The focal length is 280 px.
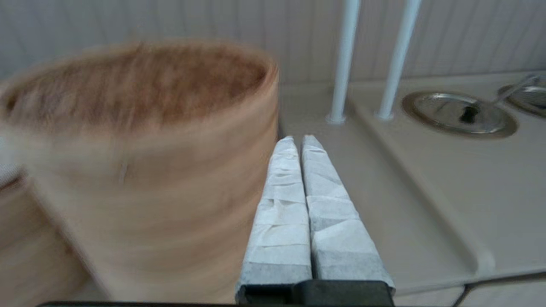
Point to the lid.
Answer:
(446, 112)

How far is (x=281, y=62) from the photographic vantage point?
83.6 cm
